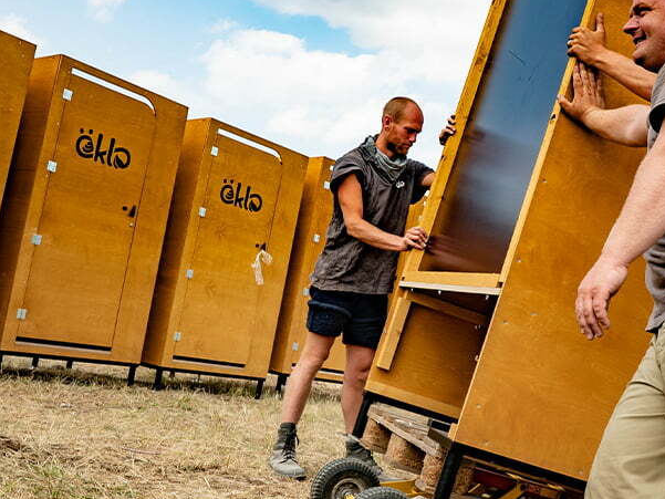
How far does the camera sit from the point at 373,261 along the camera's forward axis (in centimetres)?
373

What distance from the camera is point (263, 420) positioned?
18.7 ft

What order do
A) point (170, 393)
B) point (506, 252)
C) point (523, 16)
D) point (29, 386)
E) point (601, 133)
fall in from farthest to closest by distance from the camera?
point (170, 393), point (29, 386), point (523, 16), point (506, 252), point (601, 133)

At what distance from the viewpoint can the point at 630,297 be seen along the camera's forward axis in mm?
2413

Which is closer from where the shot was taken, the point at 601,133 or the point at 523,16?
the point at 601,133

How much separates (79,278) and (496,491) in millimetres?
4333

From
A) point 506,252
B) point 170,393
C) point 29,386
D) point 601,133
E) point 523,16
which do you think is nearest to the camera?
point 601,133

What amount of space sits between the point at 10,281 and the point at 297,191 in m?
2.78

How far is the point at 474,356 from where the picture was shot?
3350mm

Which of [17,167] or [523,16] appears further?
[17,167]

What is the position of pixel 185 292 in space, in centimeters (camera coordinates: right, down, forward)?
(-127, 38, 691)

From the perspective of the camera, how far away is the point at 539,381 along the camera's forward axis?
7.78 feet

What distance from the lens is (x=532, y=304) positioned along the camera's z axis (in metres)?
2.38

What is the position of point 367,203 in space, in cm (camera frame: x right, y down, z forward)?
(18, -23, 378)

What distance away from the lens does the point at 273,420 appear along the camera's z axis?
5.80m

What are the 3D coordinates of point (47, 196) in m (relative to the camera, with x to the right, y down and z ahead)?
(-2.10, -0.40, 5.99)

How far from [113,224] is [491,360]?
469 cm

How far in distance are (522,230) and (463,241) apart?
71 cm

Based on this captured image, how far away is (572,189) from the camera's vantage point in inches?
95.0

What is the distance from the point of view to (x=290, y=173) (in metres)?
7.62

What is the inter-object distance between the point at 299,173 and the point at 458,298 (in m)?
4.76

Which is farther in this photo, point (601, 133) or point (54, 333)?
point (54, 333)

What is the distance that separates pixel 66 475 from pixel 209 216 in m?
4.11
